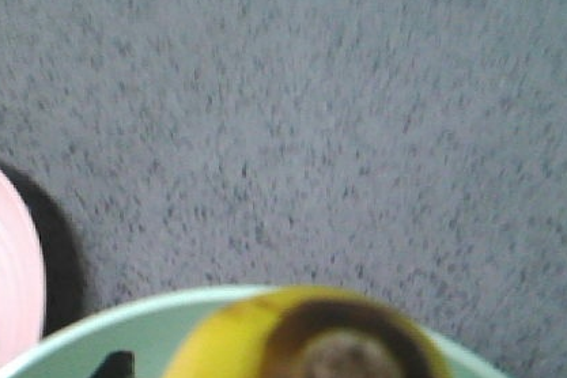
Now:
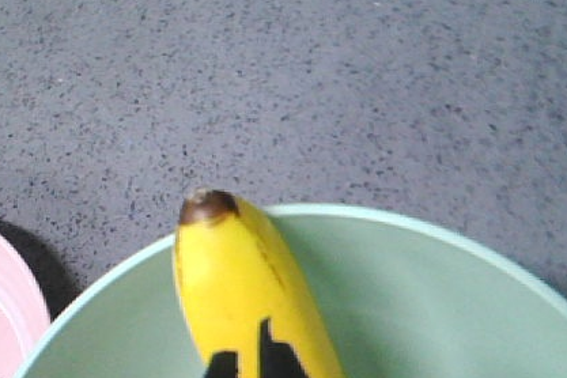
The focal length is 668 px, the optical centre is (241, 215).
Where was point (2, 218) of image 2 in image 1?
[29, 176]
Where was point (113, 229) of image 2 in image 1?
[142, 227]
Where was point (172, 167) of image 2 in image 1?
[225, 183]
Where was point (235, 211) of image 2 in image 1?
moved
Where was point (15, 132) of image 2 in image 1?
[72, 89]
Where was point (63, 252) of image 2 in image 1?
[81, 234]
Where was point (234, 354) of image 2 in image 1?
on the gripper
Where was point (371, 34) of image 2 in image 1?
[486, 113]
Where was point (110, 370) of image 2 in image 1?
out of view
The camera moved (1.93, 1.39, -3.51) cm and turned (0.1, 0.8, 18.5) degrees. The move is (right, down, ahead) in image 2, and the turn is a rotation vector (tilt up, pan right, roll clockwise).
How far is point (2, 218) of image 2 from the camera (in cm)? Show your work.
Same point in image 1: (29, 176)
Lens distortion: small
With the camera's turn undone = (29, 176) rotated by (-0.1, -0.8, -18.5) degrees = (18, 248)
Parallax in y = 248 - 218 = 30 px
Pixels from centre = 248 - 215 = 33 px
Depth = (focal length * move down - pixels from centre * move ahead) / parallax = (668 * 1.39 - 33 * (-3.51)) / 30 = (928.52 - (-115.83)) / 30 = 1044.35 / 30 = 34.8 cm
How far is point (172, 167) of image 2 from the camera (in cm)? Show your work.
Same point in image 1: (225, 183)
Lens distortion: small
With the camera's turn undone = (225, 183) rotated by (-0.1, -0.8, -18.5) degrees = (207, 192)
Parallax in x = 207 - 172 = 35 px
Pixels from centre = 207 - 241 = -34 px
Depth = (focal length * move right - pixels from centre * move ahead) / parallax = (668 * 1.93 - (-34) * (-3.51)) / 35 = (1289.24 - 119.34) / 35 = 1169.9 / 35 = 33.4 cm
